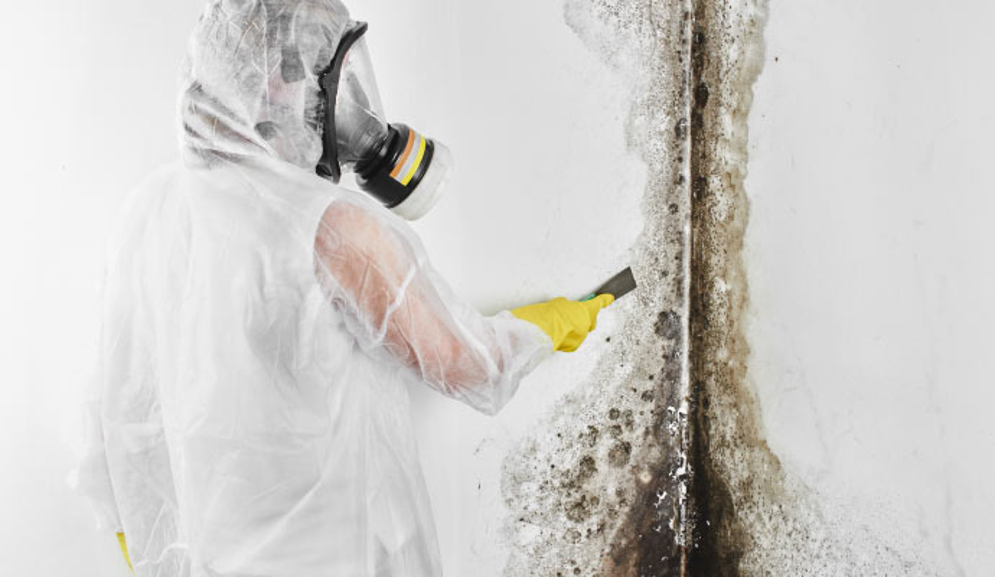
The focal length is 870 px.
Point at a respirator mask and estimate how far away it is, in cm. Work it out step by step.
Location: (374, 137)
Edges: (332, 58), (421, 215)
Size in pixels = √((421 - 332)² + (215 - 58)²) = 180 px
Physical size ≈ 20.3 cm
Distance from the camera = focal length · physical size / size in pixels = 870 · 20.3 / 180 = 98.1 cm
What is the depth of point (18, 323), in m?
1.08
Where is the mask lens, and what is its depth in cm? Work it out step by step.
Location: (358, 108)
Edges: (354, 169), (358, 41)
Size in pixels = √((358 - 354)² + (169 - 41)²) = 128 px
Physical size ≈ 14.1 cm
Distance from the camera = focal length · physical size / size in pixels = 870 · 14.1 / 128 = 95.8 cm
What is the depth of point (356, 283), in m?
0.89
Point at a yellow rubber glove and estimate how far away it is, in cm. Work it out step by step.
Location: (565, 319)
Edges: (512, 313), (613, 300)
Size in pixels = √((613 - 512)² + (313 - 300)²) = 102 px
Physical size ≈ 14.0 cm
Distance from the camera = focal length · physical size / size in pixels = 870 · 14.0 / 102 = 119.4 cm
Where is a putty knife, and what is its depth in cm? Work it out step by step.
Location: (616, 286)
Edges: (581, 300), (635, 277)
Size in pixels = √((635 - 581)² + (300 - 277)²) = 59 px
Physical size ≈ 9.0 cm
Distance from the camera = focal length · physical size / size in pixels = 870 · 9.0 / 59 = 132.7 cm
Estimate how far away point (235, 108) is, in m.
0.87
